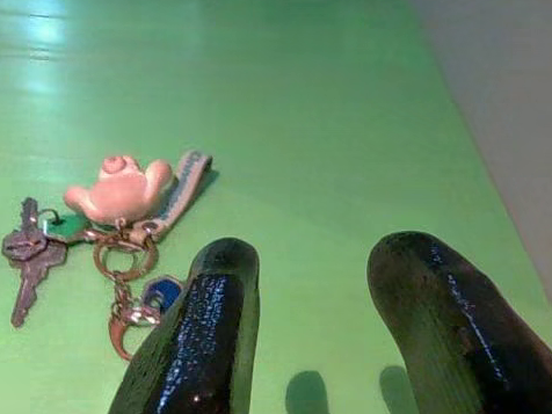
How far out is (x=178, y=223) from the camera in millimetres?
238

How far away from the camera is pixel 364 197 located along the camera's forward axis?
10.27 inches

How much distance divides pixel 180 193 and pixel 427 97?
0.20m

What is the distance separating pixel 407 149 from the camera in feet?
0.98

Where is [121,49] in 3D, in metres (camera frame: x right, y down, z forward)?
(-0.120, -0.122, 0.371)

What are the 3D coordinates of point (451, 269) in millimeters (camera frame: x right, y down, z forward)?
(30, 11, 77)

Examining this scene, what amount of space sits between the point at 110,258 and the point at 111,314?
32 millimetres

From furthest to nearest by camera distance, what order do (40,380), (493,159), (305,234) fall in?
(493,159) > (305,234) > (40,380)

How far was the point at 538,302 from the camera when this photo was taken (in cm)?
21.4

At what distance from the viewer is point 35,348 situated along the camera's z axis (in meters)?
0.18

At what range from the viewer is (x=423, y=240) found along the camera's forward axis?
8.9 cm

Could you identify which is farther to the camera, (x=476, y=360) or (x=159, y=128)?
(x=159, y=128)

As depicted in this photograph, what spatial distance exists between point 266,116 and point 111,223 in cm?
13.3

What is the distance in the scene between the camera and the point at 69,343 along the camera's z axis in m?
0.19

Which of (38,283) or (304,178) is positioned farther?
(304,178)

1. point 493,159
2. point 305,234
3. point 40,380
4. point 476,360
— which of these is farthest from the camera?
point 493,159

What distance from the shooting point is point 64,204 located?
0.796 ft

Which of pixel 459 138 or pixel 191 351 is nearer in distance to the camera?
pixel 191 351

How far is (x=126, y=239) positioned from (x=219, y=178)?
6.5 cm

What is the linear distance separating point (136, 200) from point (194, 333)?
0.17m

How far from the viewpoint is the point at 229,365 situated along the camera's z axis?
0.201 feet

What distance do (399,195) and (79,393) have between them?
18.7 centimetres

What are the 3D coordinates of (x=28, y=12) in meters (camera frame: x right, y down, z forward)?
(-0.212, -0.167, 0.411)
